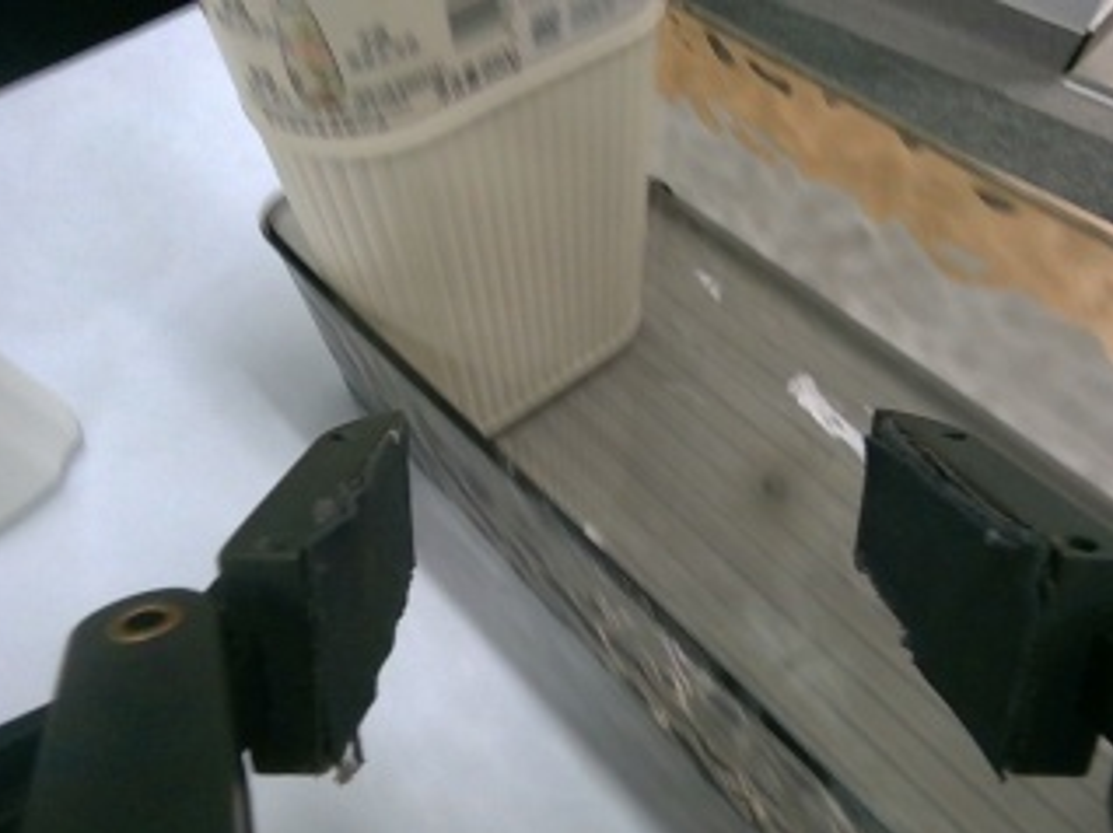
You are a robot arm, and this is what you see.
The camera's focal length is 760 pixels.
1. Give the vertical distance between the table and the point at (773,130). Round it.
It's 5 cm up.
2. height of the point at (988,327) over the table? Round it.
Its height is 3 cm.
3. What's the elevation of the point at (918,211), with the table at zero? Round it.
Its height is 5 cm.
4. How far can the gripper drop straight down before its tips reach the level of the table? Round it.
The tips are 11 cm up.
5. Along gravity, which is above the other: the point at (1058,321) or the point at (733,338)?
The point at (1058,321) is higher.
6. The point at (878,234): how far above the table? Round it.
Its height is 4 cm.
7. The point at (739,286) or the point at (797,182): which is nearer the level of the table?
It's the point at (739,286).
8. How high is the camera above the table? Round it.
It's 21 cm up.
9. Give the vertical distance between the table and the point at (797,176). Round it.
It's 4 cm up.
